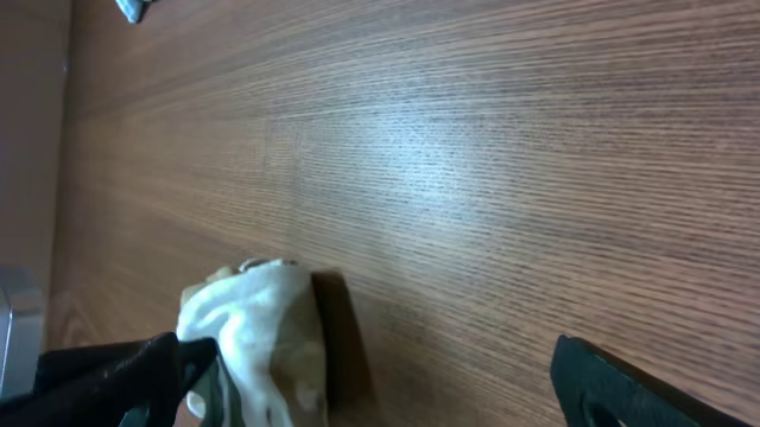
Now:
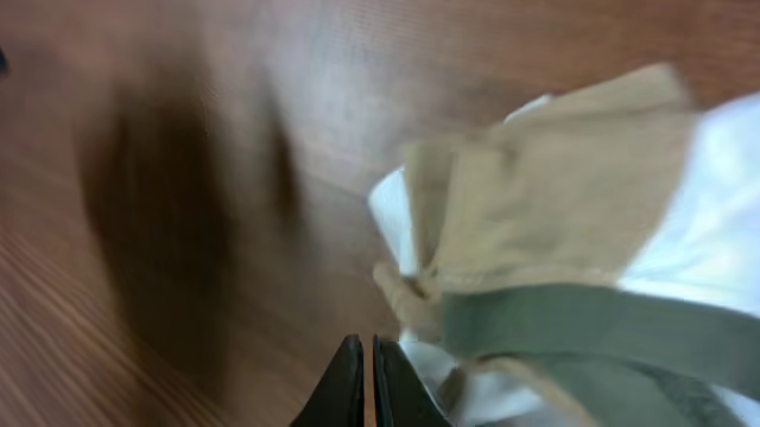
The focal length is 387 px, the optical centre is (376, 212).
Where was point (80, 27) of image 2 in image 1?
[179, 202]
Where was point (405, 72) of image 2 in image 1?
[339, 198]
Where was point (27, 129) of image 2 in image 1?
[163, 271]
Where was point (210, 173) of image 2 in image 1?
hidden
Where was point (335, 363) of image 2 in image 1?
on the gripper
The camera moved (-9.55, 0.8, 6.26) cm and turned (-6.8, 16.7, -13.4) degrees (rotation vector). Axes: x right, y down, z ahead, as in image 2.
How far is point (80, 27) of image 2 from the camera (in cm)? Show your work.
In image 1: (179, 202)
Lens distortion: small
With the camera's turn undone = (179, 202) rotated by (6.8, -16.7, 13.4) degrees = (18, 75)
Shift in x = 18 - 80 = -62 px
Pixels from centre = 18 - 376 = -358 px
Depth = (focal length * move right - pixels from centre * move ahead) / shift = (387 * (-9.55) - (-358) * 6.26) / (-62) = (-3695.85 - (-2241.08)) / (-62) = -1454.77 / (-62) = 23.5 cm
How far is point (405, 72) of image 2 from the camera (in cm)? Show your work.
In image 1: (339, 198)
Lens distortion: small
With the camera's turn undone = (339, 198) rotated by (6.8, -16.7, 13.4) degrees = (229, 126)
Shift in x = 229 - 405 = -176 px
Pixels from centre = 229 - 376 = -147 px
Depth = (focal length * move right - pixels from centre * move ahead) / shift = (387 * (-9.55) - (-147) * 6.26) / (-176) = (-3695.85 - (-920.22)) / (-176) = -2775.63 / (-176) = 15.8 cm
